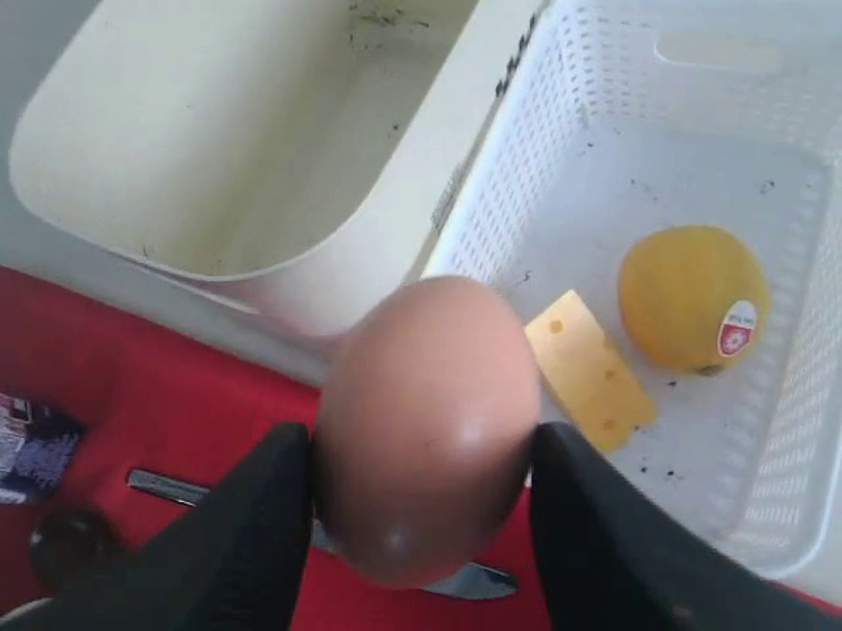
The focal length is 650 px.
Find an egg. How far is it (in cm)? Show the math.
Position in the image: (430, 395)
Edges: (393, 586), (455, 278)
Span in pixels = sqrt((455 - 393)^2 + (586 - 278)^2) = 314 px
Physical span ≈ 5.6 cm
Distance = focal length * physical span / span in pixels = 650 * 5.6 / 314 = 11.6 cm
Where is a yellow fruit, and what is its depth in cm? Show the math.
Position in the image: (693, 288)
Edges: (694, 226), (694, 372)
Span in pixels = 372 - 226 = 146 px
Physical span ≈ 6.0 cm
Distance = focal length * physical span / span in pixels = 650 * 6.0 / 146 = 26.7 cm
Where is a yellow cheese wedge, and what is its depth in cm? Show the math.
Position in the image: (588, 377)
Edges: (545, 312), (628, 436)
Span in pixels = sqrt((628 - 545)^2 + (436 - 312)^2) = 149 px
Physical span ≈ 6.7 cm
Distance = focal length * physical span / span in pixels = 650 * 6.7 / 149 = 29.2 cm
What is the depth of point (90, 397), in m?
0.38
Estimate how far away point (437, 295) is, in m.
0.12
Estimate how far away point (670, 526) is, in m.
0.08
